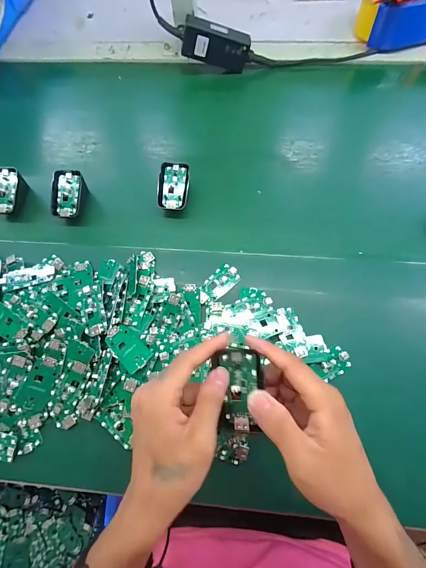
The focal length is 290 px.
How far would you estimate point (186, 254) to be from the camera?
1.314ft

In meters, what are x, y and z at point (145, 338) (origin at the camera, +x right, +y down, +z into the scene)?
(-0.080, 0.065, 0.338)

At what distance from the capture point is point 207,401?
0.226m

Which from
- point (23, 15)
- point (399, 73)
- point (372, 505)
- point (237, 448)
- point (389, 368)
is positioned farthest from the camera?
point (23, 15)

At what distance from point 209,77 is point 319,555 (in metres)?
0.780

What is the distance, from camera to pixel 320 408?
0.216 m

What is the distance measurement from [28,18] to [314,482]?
3.168 ft

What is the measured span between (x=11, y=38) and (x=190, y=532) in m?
0.961

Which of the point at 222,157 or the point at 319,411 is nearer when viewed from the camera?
the point at 319,411

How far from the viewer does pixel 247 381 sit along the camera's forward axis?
0.242 meters

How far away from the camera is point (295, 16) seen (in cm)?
59.0

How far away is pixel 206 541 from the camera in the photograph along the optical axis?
0.371 meters

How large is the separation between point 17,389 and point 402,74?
2.770 ft

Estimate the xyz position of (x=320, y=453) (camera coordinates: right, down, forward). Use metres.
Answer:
(0.076, 0.120, 0.202)

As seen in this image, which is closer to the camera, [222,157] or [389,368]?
[389,368]

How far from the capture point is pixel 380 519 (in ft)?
0.667

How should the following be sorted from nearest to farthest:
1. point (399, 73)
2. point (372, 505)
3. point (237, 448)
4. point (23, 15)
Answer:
point (372, 505)
point (237, 448)
point (399, 73)
point (23, 15)

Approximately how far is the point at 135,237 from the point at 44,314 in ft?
1.059

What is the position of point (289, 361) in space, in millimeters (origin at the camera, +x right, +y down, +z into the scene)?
(63, 64, 235)

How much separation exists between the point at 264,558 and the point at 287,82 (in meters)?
0.770

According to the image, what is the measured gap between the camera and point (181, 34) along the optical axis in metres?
0.489

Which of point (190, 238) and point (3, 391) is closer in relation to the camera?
point (3, 391)

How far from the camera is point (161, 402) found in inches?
8.31
